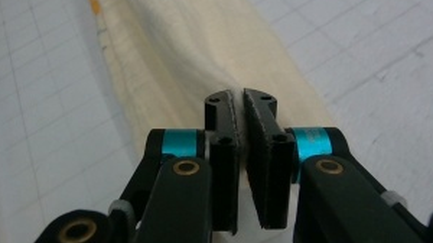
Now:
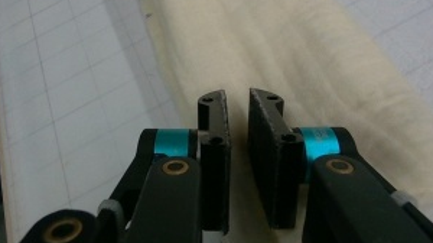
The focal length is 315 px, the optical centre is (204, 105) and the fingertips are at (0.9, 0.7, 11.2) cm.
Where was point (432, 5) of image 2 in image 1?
[316, 28]
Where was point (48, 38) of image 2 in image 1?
[24, 70]
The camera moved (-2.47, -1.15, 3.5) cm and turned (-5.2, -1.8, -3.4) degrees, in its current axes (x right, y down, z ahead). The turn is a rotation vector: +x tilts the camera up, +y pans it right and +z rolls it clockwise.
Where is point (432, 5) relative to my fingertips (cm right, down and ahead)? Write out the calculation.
Same point in image 1: (316, 28)
Lens distortion: small
Without the rotation = (316, 28) rotated by (5.2, 1.8, 3.4) degrees = (336, 3)
Shift in x = 336 − 432 = -96 px
Pixels from centre = 336 − 204 = 132 px
Depth = (focal length × move right − pixels from centre × move ahead) / shift = (315 × (-2.47) − 132 × 3.5) / (-96) = (-778.05 − 462) / (-96) = -1240.05 / (-96) = 12.9 cm
Right of the camera = (x − centre x) × depth / focal length = (432 − 204) × 12.9 / 315 = 9.3 cm
Down from the camera = (y − centre y) × depth / focal length = (5 − 105) × 12.9 / 315 = -4.1 cm
Offset = (right, down, depth) − fingertips = (9.3, -4.1, 12.9) − (0.9, 0.7, 11.2) = (8.4, -4.8, 1.7) cm
Would closing now pinch that exact spot? no
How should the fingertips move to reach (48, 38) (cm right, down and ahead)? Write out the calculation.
Same point in image 1: (24, 70)
Lens distortion: small
Without the rotation = (24, 70) rotated by (5.2, 1.8, 3.4) degrees = (37, 31)
Shift in x = 37 − 48 = -11 px
Pixels from centre = 37 − 204 = -167 px
Depth = (focal length × move right − pixels from centre × move ahead) / shift = (315 × (-2.47) − (-167) × 3.5) / (-11) = (-778.05 − (-584.5)) / (-11) = -193.55 / (-11) = 17.6 cm
Right of the camera = (x − centre x) × depth / focal length = (48 − 204) × 17.6 / 315 = -8.7 cm
Down from the camera = (y − centre y) × depth / focal length = (38 − 105) × 17.6 / 315 = -3.7 cm
Offset = (right, down, depth) − fingertips = (-8.7, -3.7, 17.6) − (0.9, 0.7, 11.2) = (-9.6, -4.4, 6.4) cm
Would closing now pinch that exact spot? no
